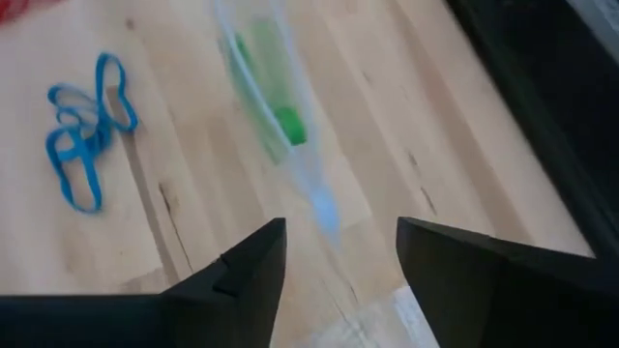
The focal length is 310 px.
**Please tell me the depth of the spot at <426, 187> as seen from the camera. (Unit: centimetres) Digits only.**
29.0

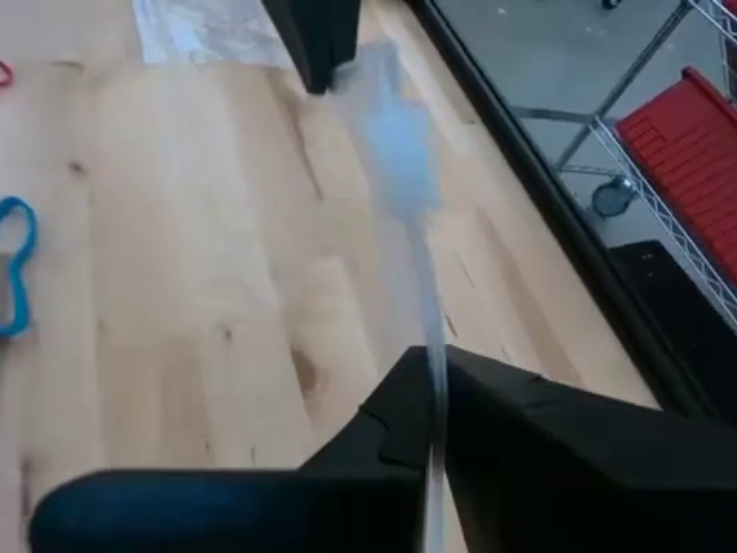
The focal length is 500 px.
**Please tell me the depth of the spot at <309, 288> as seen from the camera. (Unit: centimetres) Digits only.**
28.4

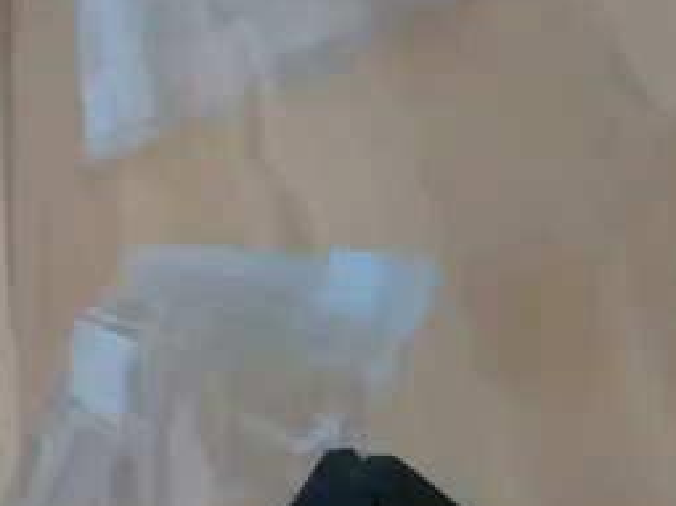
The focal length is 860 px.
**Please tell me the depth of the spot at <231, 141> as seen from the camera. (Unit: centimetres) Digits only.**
25.6

